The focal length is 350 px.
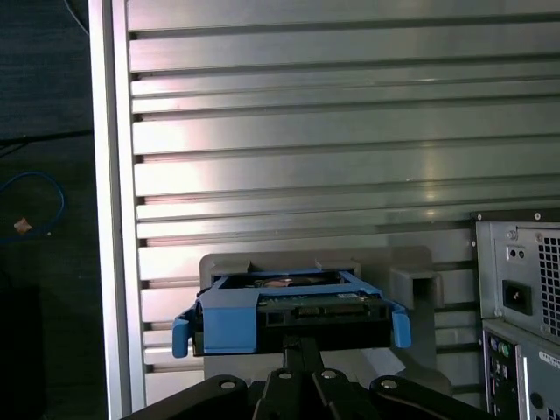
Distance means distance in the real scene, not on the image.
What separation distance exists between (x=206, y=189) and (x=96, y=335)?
3.368 feet

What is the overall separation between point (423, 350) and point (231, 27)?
1.173ft

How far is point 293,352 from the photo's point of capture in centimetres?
14.5

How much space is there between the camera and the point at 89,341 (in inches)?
43.60

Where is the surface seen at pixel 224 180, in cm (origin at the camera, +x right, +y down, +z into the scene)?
(-5.3, -3.1, 32.9)

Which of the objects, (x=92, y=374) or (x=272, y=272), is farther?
(x=92, y=374)

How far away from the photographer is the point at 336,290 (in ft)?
0.69

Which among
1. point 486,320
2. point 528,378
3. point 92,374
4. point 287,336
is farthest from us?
point 92,374

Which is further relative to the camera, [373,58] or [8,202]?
[8,202]

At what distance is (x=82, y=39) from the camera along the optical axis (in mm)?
1141

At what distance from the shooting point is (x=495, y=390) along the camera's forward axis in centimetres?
30.5

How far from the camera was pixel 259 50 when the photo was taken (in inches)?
13.02

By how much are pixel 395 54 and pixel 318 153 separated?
12.2 centimetres

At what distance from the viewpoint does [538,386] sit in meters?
0.25

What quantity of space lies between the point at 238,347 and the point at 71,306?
117.6cm

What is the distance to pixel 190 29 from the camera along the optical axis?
33.1 centimetres

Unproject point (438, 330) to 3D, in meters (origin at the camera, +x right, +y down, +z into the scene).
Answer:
(0.153, 0.112, 0.331)
